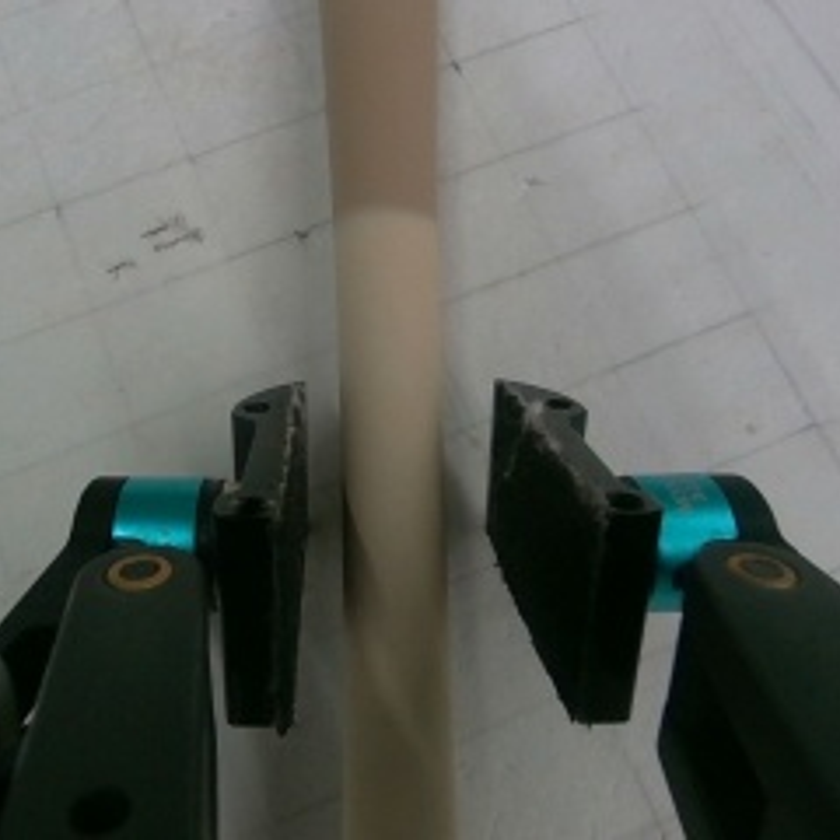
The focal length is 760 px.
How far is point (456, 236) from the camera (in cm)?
12.0
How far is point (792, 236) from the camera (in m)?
0.119
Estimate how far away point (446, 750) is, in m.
0.090
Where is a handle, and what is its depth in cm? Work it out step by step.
Position in the image: (379, 351)
Edges: (341, 420), (439, 418)
Size in pixels = sqrt((439 - 341)^2 + (420 - 418)^2) = 98 px
Actual size ≈ 1.2 cm
Depth = focal length * actual size / size in pixels = 760 * 1.2 / 98 = 9.3 cm
